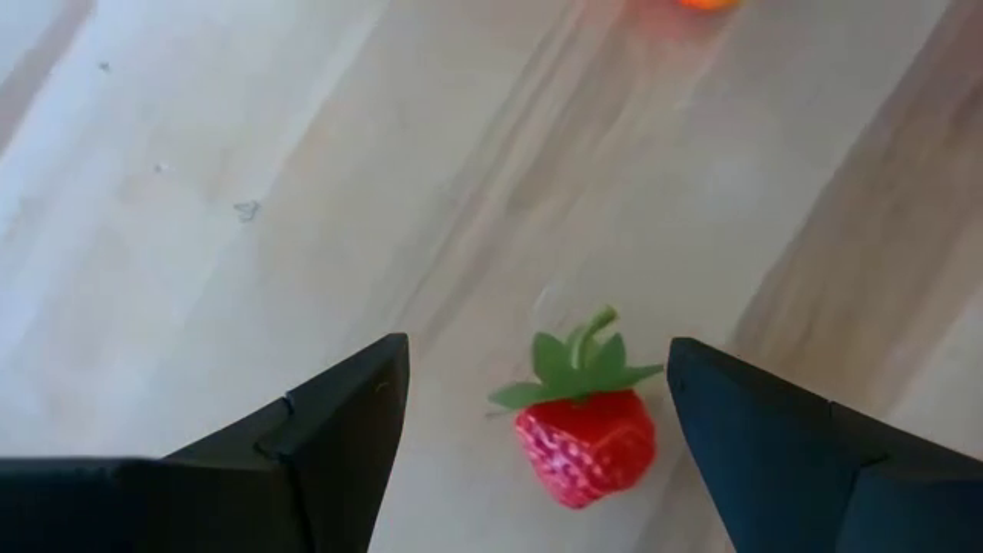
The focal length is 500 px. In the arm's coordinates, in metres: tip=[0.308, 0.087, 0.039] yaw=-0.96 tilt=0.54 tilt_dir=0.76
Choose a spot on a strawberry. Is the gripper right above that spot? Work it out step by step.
Strawberry: at (582, 438)
Where the gripper would land: (541, 367)
Offset right in the image ≈ 0.009 m
Offset up in the image ≈ -0.016 m
Image right, in the arm's axes = (cos(yaw), sin(yaw)) = (cos(-0.96), sin(-0.96)) = (0.574, -0.819)
Image up, in the arm's axes = (-sin(yaw), cos(yaw)) = (0.819, 0.574)
Move = offset right · image right + offset up · image up = 0.009 · (0.574, -0.819) + (-0.016) · (0.819, 0.574) = (-0.008, -0.017) m
Target = tip + move = (0.308, 0.087) + (-0.008, -0.017) = (0.300, 0.070) m
Length of the move = √((-0.008)² + (-0.017)²) = 0.019 m
Lined up (within 0.02 m)? 0.019 < 0.02, so yes
